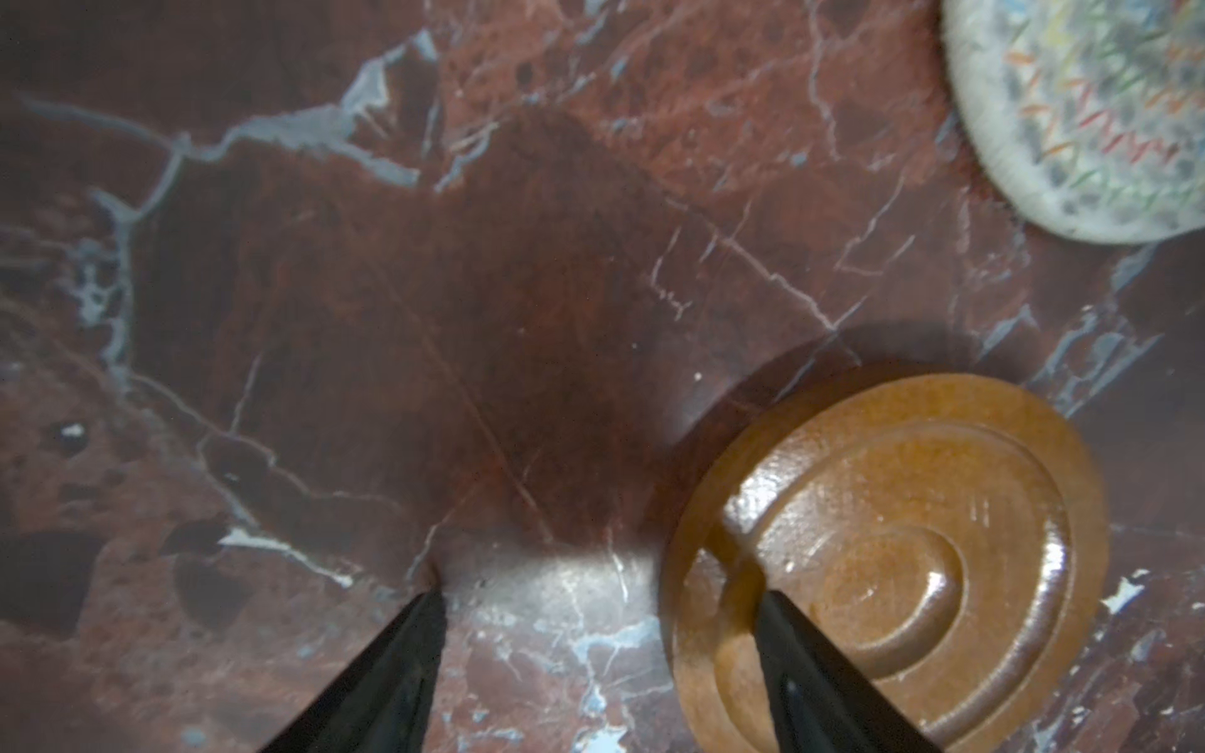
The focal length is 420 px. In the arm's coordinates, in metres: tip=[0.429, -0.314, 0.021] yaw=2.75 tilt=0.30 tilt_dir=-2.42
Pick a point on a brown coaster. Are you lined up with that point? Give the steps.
Brown coaster: pixel (912, 555)
Spot straight below the gripper: (597, 600)
Error right in the image: about 0.078 m
Error up in the image: about 0.007 m
Image right, in the arm's axes = (cos(yaw), sin(yaw)) = (cos(2.75), sin(2.75)) = (-0.924, 0.382)
Image up, in the arm's axes = (-sin(yaw), cos(yaw)) = (-0.382, -0.924)
Move = error right * image right + error up * image up = 0.078 * (-0.924, 0.382) + 0.007 * (-0.382, -0.924) = (-0.075, 0.023) m
New position = tip + move = (0.429, -0.314) + (-0.075, 0.023) = (0.354, -0.291) m
Length of the move = sqrt((-0.075)^2 + 0.023^2) = 0.078 m
Lined up (within 0.02 m)? 0.078 >= 0.02, so no
